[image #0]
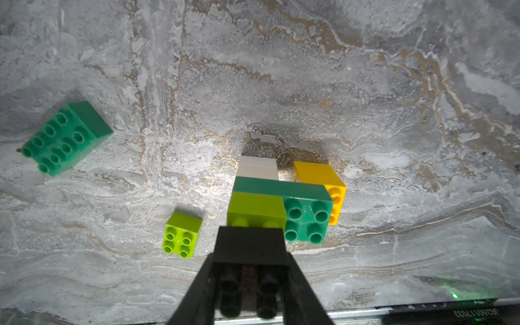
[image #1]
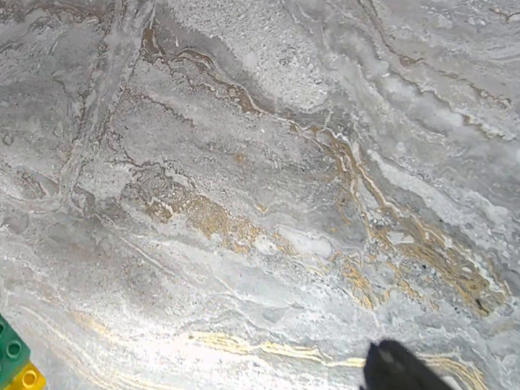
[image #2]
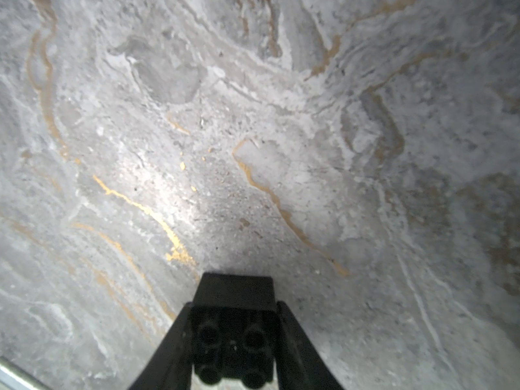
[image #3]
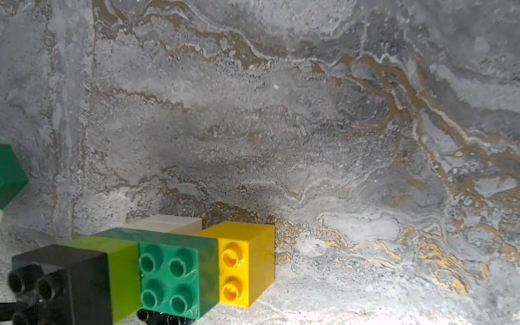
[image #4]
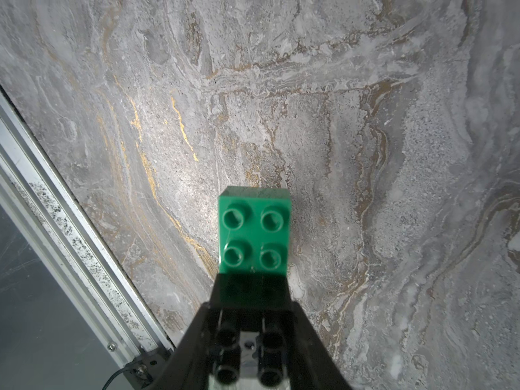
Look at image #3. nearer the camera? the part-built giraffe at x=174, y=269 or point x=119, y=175 part-built giraffe at x=174, y=269
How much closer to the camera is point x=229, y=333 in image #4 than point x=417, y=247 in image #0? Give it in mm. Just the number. 124
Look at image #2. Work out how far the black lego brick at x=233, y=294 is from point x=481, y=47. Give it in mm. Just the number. 117
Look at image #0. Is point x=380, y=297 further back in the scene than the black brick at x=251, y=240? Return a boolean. True
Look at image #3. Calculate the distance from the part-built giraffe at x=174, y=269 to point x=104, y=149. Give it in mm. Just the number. 122
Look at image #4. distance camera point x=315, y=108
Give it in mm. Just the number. 207
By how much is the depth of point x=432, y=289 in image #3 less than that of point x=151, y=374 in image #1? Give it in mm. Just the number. 246
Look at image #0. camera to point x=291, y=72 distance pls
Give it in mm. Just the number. 144
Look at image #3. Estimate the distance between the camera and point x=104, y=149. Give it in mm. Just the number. 248
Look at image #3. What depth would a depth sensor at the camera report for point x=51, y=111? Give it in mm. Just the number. 264
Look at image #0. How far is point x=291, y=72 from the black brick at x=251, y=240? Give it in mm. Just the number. 118
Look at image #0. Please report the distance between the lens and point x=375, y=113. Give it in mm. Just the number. 154
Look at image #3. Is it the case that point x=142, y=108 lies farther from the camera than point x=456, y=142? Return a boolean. True
